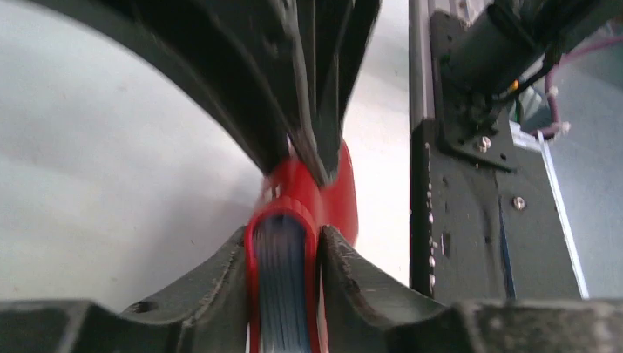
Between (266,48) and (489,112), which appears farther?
(489,112)

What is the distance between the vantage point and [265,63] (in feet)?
0.346

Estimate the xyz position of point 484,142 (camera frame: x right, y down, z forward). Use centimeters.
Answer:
(14.0, -2.7, 31.1)

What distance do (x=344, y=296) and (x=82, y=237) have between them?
0.508 ft

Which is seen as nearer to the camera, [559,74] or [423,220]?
[423,220]

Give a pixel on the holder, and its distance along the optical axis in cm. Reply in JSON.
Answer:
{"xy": [286, 231], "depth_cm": 11.8}

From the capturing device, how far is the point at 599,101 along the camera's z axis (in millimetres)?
440

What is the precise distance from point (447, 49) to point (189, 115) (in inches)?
10.44

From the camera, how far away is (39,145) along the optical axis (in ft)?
0.660

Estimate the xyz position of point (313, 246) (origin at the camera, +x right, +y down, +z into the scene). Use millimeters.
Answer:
(0, 22, 119)

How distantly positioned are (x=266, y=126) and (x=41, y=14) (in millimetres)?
220

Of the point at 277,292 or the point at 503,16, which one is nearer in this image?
the point at 277,292

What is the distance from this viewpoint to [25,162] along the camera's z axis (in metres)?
0.193

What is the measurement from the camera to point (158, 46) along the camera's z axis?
0.107m

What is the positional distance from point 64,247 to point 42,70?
4.82 inches

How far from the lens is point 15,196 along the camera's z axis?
0.183 meters

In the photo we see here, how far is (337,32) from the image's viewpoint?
12.8 centimetres

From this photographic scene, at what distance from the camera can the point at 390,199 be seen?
0.266 m
